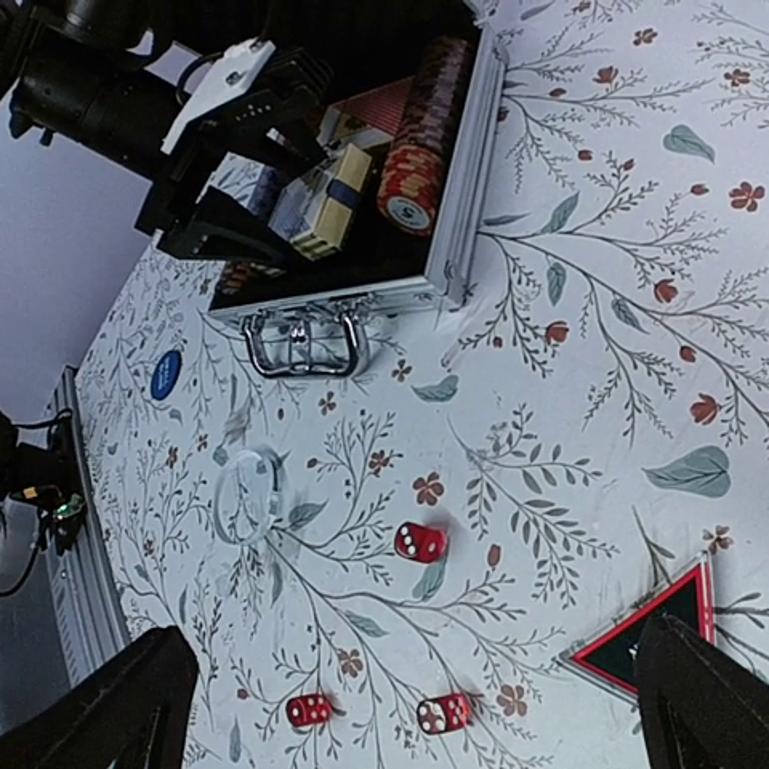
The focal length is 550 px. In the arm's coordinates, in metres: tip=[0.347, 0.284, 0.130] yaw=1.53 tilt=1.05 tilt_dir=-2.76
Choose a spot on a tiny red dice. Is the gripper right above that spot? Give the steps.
Tiny red dice: pixel (418, 543)
Where the gripper would land: (600, 637)
Error right in the image ≈ -0.073 m
Error up in the image ≈ 0.046 m
Image right, in the arm's axes = (cos(yaw), sin(yaw)) = (cos(1.53), sin(1.53)) = (0.041, 0.999)
Image up, in the arm's axes = (-sin(yaw), cos(yaw)) = (-0.999, 0.041)
Move = error right * image right + error up * image up = -0.073 * (0.041, 0.999) + 0.046 * (-0.999, 0.041) = (-0.049, -0.071) m
Target = tip + move = (0.347, 0.284) + (-0.049, -0.071) = (0.298, 0.213) m
Distance to move = sqrt((-0.049)^2 + (-0.071)^2) = 0.086 m
Lined up (within 0.02 m)? 0.086 >= 0.02, so no
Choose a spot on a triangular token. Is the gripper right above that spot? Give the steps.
Triangular token: pixel (603, 657)
Where the gripper would land: (600, 637)
Error right in the image ≈ 0.001 m
Error up in the image ≈ -0.008 m
Image right, in the arm's axes = (cos(yaw), sin(yaw)) = (cos(1.53), sin(1.53)) = (0.041, 0.999)
Image up, in the arm's axes = (-sin(yaw), cos(yaw)) = (-0.999, 0.041)
Move = error right * image right + error up * image up = 0.001 * (0.041, 0.999) + (-0.008) * (-0.999, 0.041) = (0.008, 0.001) m
Target = tip + move = (0.347, 0.284) + (0.008, 0.001) = (0.355, 0.285) m
Distance to move = sqrt(0.008^2 + 0.001^2) = 0.008 m
Lined up (within 0.02 m)? 0.008 < 0.02, so yes
